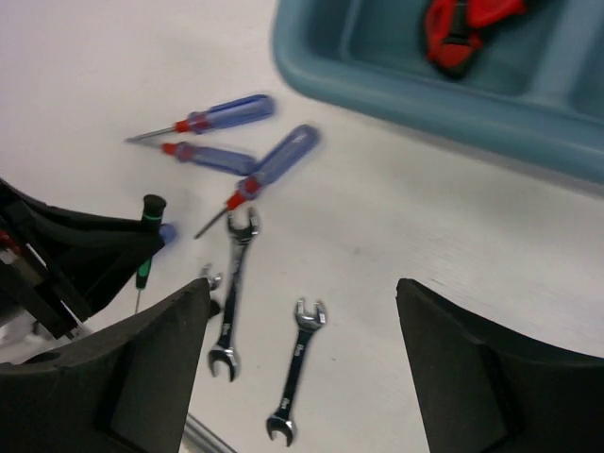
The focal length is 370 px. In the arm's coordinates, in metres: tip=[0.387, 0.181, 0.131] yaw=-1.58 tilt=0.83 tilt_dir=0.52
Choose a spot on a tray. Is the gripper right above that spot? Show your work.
Tray: at (365, 71)
Spot straight below the gripper: (397, 235)
Offset right in the image: about 0.007 m, ignoring height (the point only appears left of the landing spot because of the viewpoint)
Offset up in the image: about 0.093 m
Image right, in the arm's axes = (cos(yaw), sin(yaw)) = (cos(-1.58), sin(-1.58)) = (-0.009, -1.000)
Image up, in the arm's axes = (-sin(yaw), cos(yaw)) = (1.000, -0.009)
Move = offset right * image right + offset up * image up = 0.007 * (-0.009, -1.000) + 0.093 * (1.000, -0.009) = (0.093, -0.008) m
New position = tip + move = (0.387, 0.181) + (0.093, -0.008) = (0.480, 0.173) m
Length of the move = sqrt(0.093^2 + (-0.008)^2) = 0.093 m
Lined up (within 0.02 m)? 0.093 >= 0.02, so no
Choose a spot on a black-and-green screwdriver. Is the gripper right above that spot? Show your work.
Black-and-green screwdriver: at (154, 207)
Spot straight below the gripper: (397, 235)
Offset right in the image: about -0.183 m
Offset up in the image: about 0.019 m
Image right, in the arm's axes = (cos(yaw), sin(yaw)) = (cos(-1.58), sin(-1.58)) = (-0.009, -1.000)
Image up, in the arm's axes = (-sin(yaw), cos(yaw)) = (1.000, -0.009)
Move = offset right * image right + offset up * image up = -0.183 * (-0.009, -1.000) + 0.019 * (1.000, -0.009) = (0.021, 0.183) m
New position = tip + move = (0.387, 0.181) + (0.021, 0.183) = (0.408, 0.364) m
Length of the move = sqrt(0.021^2 + 0.183^2) = 0.184 m
Lined up (within 0.02 m)? 0.184 >= 0.02, so no
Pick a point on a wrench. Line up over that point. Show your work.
Wrench: at (279, 422)
Spot straight below the gripper: (397, 235)
Offset right in the image: about -0.109 m
Offset up in the image: about -0.190 m
Image right, in the arm's axes = (cos(yaw), sin(yaw)) = (cos(-1.58), sin(-1.58)) = (-0.009, -1.000)
Image up, in the arm's axes = (-sin(yaw), cos(yaw)) = (1.000, -0.009)
Move = offset right * image right + offset up * image up = -0.109 * (-0.009, -1.000) + (-0.190) * (1.000, -0.009) = (-0.189, 0.111) m
New position = tip + move = (0.387, 0.181) + (-0.189, 0.111) = (0.198, 0.292) m
Length of the move = sqrt((-0.189)^2 + 0.111^2) = 0.219 m
Already lined up (within 0.02 m)? 0.219 >= 0.02, so no
